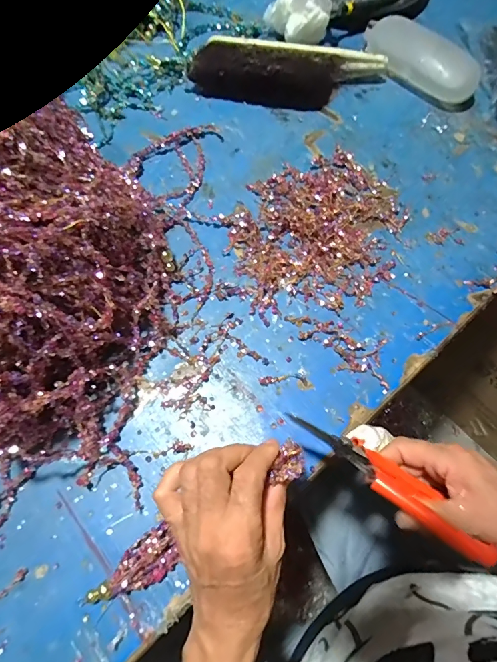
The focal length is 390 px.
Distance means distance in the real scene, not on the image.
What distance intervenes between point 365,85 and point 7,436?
596mm

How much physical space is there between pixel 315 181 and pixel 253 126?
0.404 ft

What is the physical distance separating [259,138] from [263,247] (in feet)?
0.543

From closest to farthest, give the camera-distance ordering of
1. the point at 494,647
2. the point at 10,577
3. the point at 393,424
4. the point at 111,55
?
the point at 494,647
the point at 10,577
the point at 111,55
the point at 393,424

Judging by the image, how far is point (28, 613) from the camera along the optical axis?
296 millimetres

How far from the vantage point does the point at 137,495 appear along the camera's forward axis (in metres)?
0.328

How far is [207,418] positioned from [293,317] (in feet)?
0.429

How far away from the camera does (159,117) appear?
1.694 ft

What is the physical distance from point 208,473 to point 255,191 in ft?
1.080

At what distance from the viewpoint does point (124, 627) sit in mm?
288

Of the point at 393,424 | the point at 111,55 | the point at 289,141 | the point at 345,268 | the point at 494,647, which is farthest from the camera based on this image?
the point at 393,424

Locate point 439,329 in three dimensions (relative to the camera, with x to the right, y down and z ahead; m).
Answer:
(0.189, -0.002, 0.383)

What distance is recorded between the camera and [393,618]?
319mm

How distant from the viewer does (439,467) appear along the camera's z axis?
0.941 ft

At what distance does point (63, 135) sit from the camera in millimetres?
404

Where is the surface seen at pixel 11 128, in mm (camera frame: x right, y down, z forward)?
(-184, -157, 312)

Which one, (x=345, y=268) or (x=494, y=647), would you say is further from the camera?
(x=345, y=268)

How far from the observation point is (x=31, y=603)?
29.8 cm

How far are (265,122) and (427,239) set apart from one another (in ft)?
0.834

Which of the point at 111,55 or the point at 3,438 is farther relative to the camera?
the point at 111,55

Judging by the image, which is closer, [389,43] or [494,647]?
[494,647]

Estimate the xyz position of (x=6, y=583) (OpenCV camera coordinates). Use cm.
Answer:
(-19.1, 20.0, 30.5)

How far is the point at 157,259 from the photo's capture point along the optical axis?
0.392 metres
